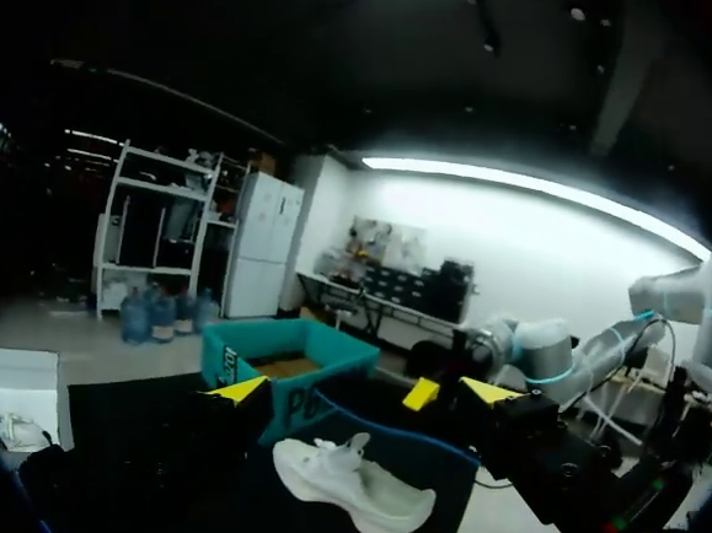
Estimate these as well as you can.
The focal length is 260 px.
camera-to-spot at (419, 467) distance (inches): 17
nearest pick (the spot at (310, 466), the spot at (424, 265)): spot at (310, 466)
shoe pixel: (354, 484)
